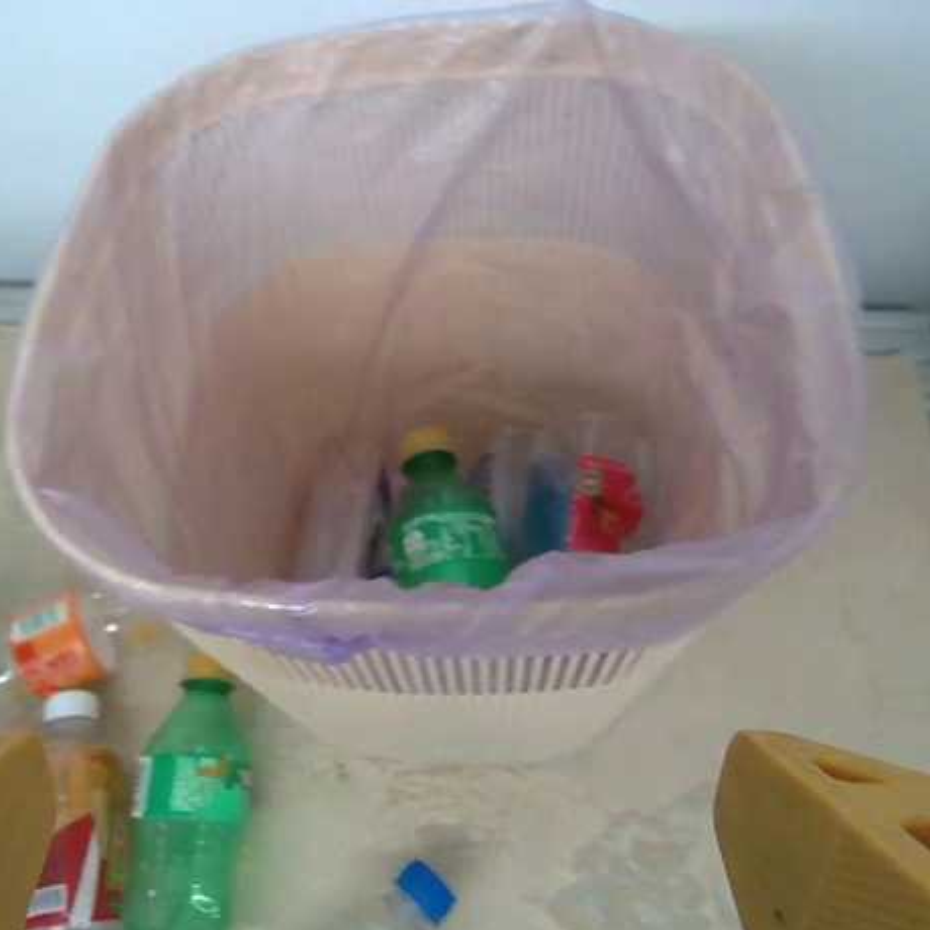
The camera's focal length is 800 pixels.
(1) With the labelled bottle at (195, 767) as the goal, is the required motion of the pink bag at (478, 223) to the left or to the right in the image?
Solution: Left.
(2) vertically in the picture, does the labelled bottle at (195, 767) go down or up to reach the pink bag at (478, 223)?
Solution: Up.
